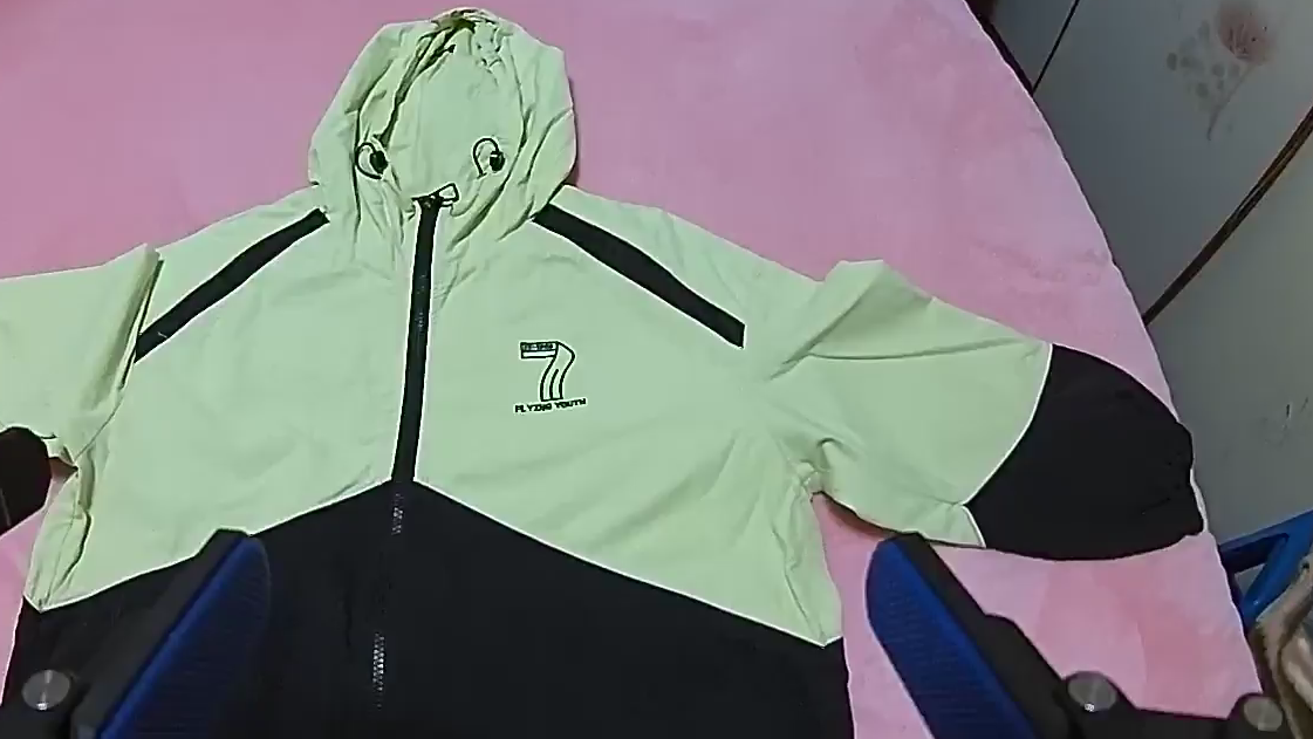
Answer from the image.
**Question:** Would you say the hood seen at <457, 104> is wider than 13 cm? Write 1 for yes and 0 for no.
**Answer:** 1

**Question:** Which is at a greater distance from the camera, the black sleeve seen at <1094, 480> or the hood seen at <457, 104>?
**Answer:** The hood is more distant.

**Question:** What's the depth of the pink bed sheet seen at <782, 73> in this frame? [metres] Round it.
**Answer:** Estimated at 0.71 m.

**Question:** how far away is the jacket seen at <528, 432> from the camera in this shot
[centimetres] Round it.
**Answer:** Close to 49 cm.

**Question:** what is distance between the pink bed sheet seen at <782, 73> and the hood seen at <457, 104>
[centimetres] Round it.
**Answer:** Around 35 cm.

